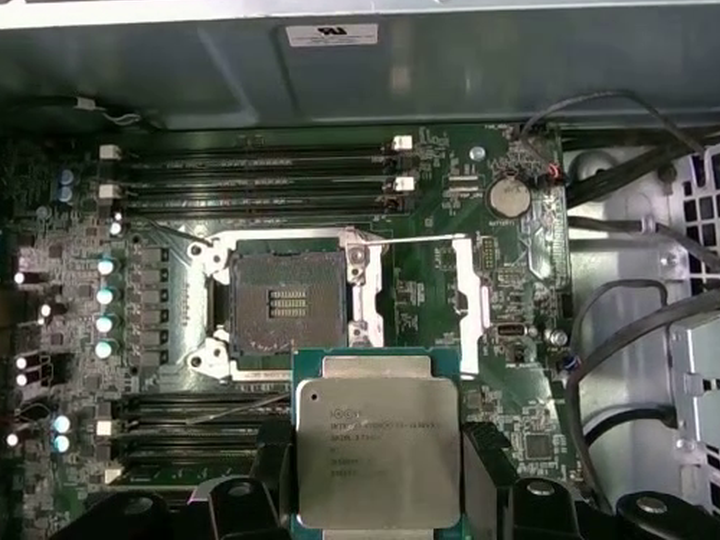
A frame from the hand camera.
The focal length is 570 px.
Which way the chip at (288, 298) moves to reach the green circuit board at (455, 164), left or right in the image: right.
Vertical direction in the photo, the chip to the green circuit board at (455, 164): up.
